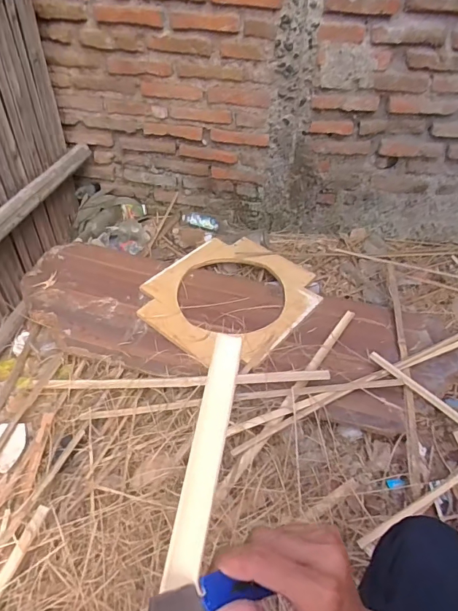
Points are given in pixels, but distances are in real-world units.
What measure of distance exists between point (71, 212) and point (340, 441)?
3.882 feet

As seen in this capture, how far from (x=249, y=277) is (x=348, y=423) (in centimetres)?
60.3

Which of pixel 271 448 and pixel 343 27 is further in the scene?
pixel 343 27

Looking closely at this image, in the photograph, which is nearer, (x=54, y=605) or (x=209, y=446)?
(x=209, y=446)

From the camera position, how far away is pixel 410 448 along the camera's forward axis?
3.182ft

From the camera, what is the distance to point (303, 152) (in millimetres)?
1404

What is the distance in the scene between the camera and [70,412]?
1015mm

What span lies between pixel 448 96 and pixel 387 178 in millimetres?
289

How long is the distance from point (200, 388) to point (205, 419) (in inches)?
28.95

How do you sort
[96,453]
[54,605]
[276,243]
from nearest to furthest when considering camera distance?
[54,605] → [96,453] → [276,243]

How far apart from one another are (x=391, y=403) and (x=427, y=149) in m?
0.870

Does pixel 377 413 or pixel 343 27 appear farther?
pixel 343 27

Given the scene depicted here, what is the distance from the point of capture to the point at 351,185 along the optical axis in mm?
1481

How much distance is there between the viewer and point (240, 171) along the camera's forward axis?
1485 mm

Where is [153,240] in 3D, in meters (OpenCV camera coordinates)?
(-0.274, -0.234, 1.518)

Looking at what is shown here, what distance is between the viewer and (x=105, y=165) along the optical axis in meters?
1.585

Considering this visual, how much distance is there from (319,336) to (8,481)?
82.0cm

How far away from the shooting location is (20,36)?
3.700ft

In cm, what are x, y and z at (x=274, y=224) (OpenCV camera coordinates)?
(17.4, -30.7, 159.1)

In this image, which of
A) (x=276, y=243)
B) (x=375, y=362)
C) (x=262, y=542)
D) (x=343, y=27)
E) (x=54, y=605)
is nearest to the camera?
(x=262, y=542)

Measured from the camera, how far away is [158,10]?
121.9 centimetres

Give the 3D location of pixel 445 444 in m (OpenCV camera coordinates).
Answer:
(0.539, 0.346, 1.042)

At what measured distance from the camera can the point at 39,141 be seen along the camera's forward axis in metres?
1.274
